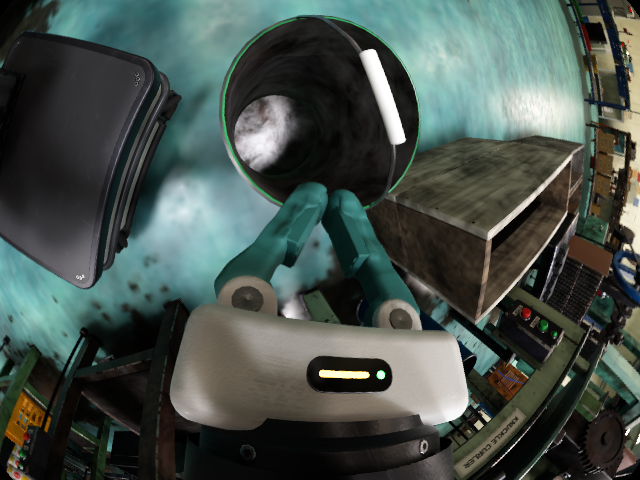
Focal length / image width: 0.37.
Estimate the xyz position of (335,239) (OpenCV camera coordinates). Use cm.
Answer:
(0.7, 0.0, 10.9)

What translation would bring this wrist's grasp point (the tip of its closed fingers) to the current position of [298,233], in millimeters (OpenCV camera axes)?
(-11, 17, -32)

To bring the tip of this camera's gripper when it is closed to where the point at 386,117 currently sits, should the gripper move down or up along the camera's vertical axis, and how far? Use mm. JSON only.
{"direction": "up", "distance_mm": 63}

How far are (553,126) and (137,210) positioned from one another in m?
2.52

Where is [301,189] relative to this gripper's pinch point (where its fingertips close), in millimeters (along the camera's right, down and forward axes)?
(-11, -3, -16)

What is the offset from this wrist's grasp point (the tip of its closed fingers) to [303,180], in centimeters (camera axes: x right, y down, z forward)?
(-3.4, -9.5, 32.3)

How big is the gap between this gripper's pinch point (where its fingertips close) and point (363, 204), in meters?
0.15

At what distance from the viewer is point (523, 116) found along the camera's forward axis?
844mm

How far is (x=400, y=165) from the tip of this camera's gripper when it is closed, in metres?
0.19

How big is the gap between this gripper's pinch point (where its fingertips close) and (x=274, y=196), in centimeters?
13.1

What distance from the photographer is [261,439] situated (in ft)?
0.10

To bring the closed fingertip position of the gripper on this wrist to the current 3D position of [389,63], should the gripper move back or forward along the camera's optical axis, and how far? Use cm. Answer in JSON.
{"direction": "forward", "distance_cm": 9.8}

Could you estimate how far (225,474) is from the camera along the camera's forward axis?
0.02m

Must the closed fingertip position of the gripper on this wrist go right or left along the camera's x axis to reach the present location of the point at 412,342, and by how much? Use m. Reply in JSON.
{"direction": "right", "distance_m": 0.021}

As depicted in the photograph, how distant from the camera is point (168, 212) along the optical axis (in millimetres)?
500

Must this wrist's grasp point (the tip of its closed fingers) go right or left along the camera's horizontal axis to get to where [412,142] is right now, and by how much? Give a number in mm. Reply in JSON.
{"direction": "right", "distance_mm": 111}

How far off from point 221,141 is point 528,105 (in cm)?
162.0

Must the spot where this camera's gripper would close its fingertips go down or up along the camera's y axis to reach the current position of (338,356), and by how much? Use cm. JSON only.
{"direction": "down", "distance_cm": 4.4}

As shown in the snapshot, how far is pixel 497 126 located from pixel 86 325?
185.0 cm

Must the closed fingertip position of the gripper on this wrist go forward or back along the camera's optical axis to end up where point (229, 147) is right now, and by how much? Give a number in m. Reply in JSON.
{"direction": "forward", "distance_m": 0.065}
